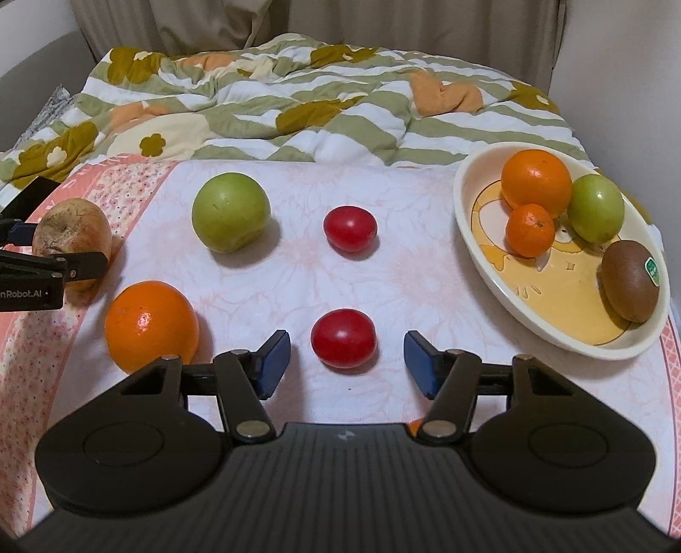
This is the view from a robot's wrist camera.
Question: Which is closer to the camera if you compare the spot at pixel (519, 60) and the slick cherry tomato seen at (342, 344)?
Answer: I'd say the slick cherry tomato seen at (342, 344).

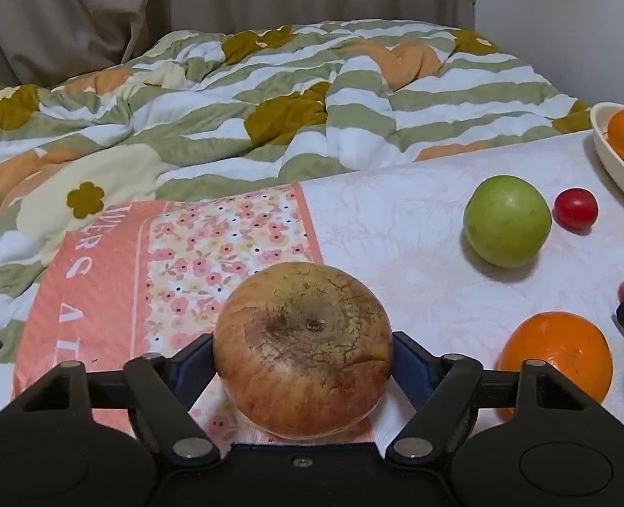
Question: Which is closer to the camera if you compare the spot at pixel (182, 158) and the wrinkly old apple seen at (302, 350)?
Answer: I'd say the wrinkly old apple seen at (302, 350).

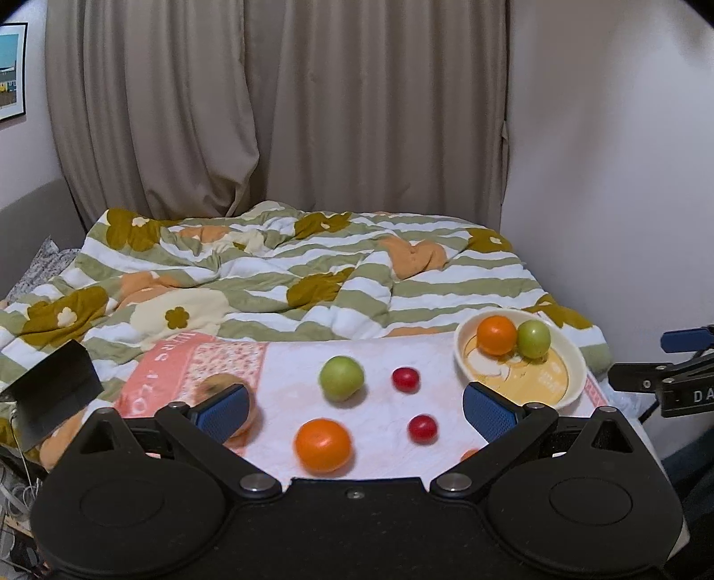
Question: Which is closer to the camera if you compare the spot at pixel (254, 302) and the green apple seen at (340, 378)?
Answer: I'd say the green apple seen at (340, 378).

